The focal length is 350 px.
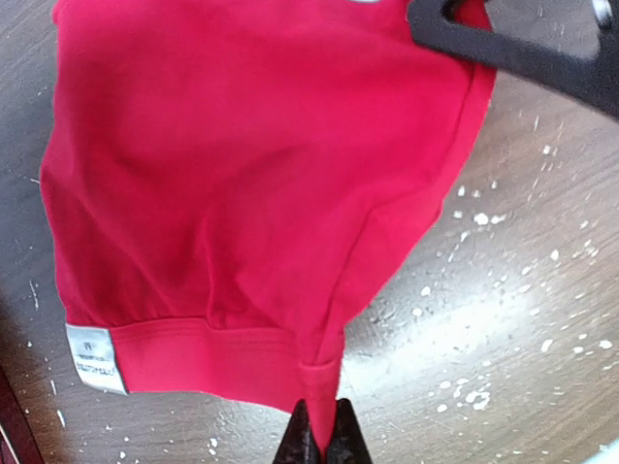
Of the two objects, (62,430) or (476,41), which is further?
(62,430)

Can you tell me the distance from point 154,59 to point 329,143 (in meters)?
0.089

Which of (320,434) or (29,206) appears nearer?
(320,434)

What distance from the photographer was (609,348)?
0.453ft

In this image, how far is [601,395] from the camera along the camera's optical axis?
0.139 meters

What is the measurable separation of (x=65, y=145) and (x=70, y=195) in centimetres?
2.3

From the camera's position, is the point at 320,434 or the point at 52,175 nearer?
the point at 320,434

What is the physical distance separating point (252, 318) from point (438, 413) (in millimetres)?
102

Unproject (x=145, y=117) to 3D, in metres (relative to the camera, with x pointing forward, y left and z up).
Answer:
(0.134, 0.071, 0.050)

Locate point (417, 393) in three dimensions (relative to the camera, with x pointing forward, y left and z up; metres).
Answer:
(0.145, -0.050, -0.075)

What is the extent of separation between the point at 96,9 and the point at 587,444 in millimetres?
375

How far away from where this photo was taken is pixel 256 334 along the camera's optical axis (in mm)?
137

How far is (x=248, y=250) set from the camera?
5.42 inches

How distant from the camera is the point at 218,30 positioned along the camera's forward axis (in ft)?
0.429

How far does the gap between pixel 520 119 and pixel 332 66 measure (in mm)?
91

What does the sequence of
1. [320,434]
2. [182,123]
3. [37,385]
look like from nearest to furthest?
[320,434] → [182,123] → [37,385]

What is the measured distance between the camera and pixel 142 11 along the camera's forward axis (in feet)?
0.420

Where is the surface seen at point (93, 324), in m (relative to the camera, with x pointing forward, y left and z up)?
(0.141, 0.104, -0.044)

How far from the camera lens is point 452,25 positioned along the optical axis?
0.079 metres

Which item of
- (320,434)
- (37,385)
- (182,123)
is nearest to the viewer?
(320,434)

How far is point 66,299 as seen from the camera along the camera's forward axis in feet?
0.464

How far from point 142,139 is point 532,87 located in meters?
0.182

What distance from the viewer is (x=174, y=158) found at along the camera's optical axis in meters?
0.136
